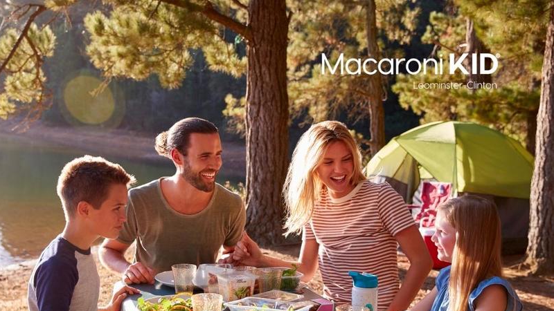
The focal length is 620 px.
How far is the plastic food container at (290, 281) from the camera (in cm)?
214.8
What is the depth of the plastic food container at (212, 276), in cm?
213.3
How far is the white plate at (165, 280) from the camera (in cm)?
231.4
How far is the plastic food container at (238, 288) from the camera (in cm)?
196.3
